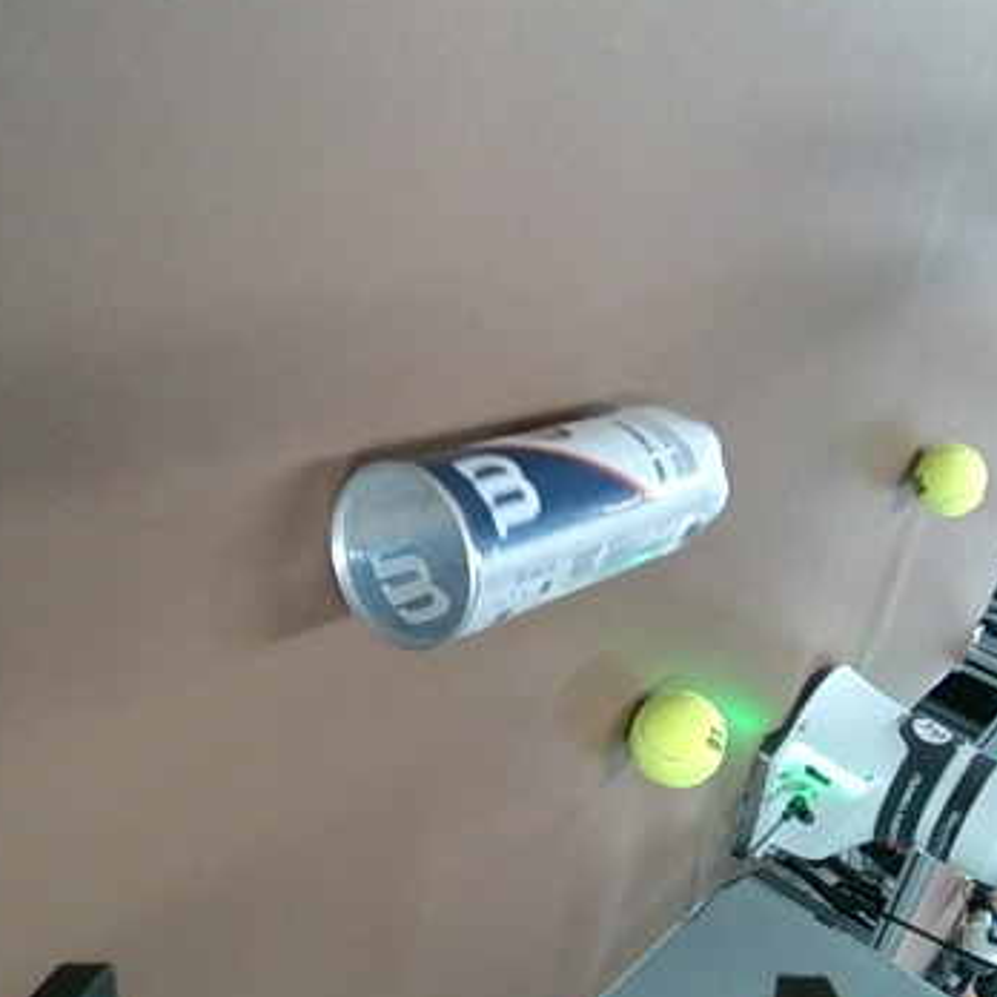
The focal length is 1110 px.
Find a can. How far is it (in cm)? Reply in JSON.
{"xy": [459, 540], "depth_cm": 42.1}
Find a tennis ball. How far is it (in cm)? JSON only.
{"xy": [674, 734], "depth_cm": 74.8}
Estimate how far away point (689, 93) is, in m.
0.513
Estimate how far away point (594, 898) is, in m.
0.872
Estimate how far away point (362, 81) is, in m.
0.364
